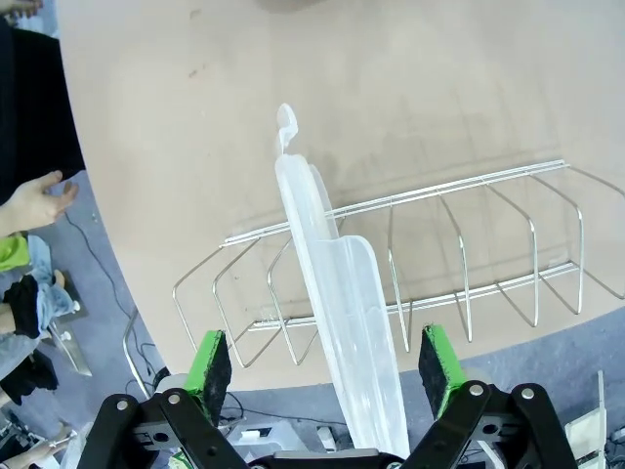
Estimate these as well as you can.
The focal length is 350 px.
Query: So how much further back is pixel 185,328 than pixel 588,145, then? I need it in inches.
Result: About 5.6in
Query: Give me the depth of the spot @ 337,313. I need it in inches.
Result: About 5.1in
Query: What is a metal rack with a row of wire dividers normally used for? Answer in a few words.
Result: Holding items upright and apart
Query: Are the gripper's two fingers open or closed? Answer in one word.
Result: Open
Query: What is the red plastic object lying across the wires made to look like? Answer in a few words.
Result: It's clear or whitish, not red
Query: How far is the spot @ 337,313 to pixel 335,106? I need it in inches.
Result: About 7.3in
